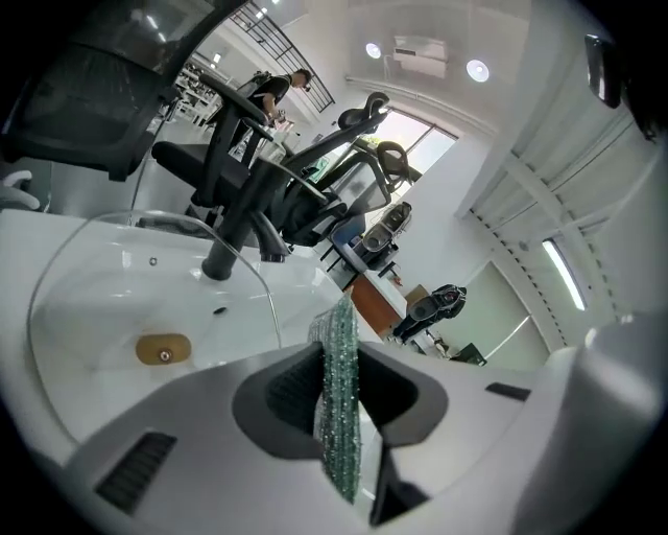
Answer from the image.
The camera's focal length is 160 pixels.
### Point (273, 279) or point (453, 307), which one's closer?
Point (273, 279)

### which is deeper point (445, 350) or point (339, 187)
Point (445, 350)

### Let me know the depth of point (402, 209). Use inches.
87 in

### Guess how far point (204, 291) is from the lens. Use inches.
7 in

